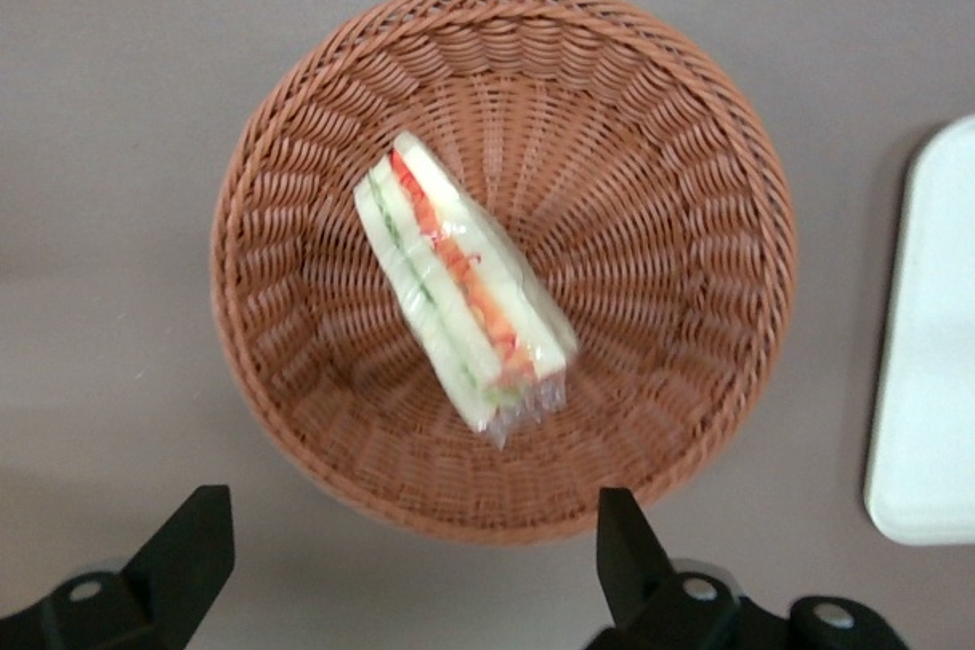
- Viewed in portrait after a clockwise quarter-turn, does the basket located at 653,225 lie toward the top or bottom?
- Bottom.
- Would pulling the basket located at 653,225 to the left bring it closer to the centre of the photo?
- Yes.
